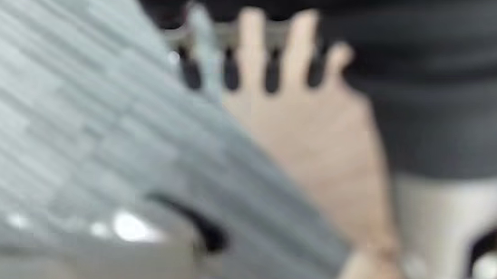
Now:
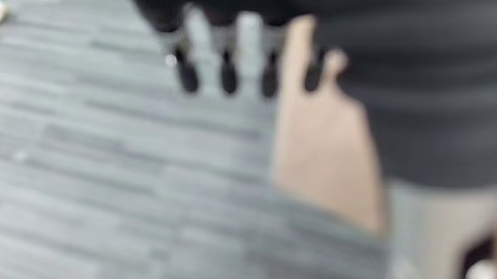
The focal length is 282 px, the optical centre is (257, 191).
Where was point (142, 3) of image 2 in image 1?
on the gripper
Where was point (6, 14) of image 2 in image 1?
out of view
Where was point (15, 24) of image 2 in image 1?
out of view
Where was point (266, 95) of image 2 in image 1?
on the gripper
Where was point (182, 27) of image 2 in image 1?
on the gripper
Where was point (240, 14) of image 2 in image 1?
on the gripper
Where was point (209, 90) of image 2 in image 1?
out of view
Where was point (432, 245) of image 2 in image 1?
moved
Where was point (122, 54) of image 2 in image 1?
out of view
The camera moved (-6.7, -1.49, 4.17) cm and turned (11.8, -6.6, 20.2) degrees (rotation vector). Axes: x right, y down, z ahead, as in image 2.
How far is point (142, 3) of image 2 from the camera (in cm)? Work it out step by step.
Same point in image 1: it moves with the camera, so can't triangulate
Depth ≈ 8.8 cm
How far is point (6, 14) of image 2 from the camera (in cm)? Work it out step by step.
Same point in image 1: out of view, so can't triangulate
Depth ≈ 87.6 cm
